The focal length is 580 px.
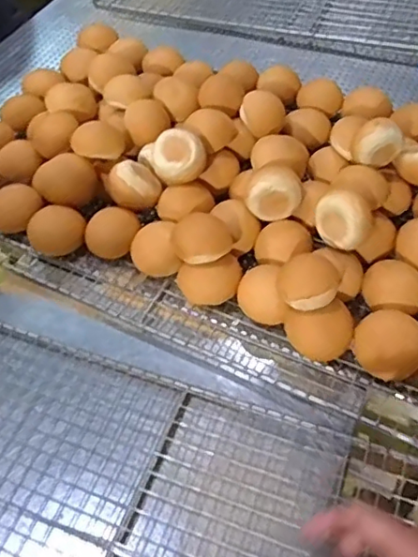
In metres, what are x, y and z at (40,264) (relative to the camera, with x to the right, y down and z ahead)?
(-0.233, -0.021, 0.827)

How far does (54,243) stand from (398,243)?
1.522ft

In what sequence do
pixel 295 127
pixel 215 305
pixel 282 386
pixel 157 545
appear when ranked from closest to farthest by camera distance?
pixel 157 545
pixel 282 386
pixel 215 305
pixel 295 127

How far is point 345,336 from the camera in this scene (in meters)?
0.665

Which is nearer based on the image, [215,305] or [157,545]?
[157,545]

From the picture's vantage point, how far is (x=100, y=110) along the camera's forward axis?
36.17 inches

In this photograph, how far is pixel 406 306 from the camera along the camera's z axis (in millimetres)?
674

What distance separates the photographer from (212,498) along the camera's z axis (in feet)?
2.039

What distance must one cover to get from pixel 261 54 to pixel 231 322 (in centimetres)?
60.8

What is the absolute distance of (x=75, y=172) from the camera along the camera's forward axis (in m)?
0.805

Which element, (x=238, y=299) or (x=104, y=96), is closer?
(x=238, y=299)

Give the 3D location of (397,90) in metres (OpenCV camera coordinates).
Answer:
(0.338, -0.336, 0.995)

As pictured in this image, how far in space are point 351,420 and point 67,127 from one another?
59.1 centimetres

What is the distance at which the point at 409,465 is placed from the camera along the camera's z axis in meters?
0.594

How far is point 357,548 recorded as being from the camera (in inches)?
16.13

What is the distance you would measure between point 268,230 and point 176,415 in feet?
0.831

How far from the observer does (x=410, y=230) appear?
725mm

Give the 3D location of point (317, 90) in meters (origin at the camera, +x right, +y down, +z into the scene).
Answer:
(0.181, -0.315, 0.939)

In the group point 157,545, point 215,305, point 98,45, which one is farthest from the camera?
point 98,45

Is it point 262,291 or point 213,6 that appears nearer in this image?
point 262,291

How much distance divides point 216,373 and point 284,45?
0.688 m

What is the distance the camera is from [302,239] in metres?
0.750

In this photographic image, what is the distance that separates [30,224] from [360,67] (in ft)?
2.129
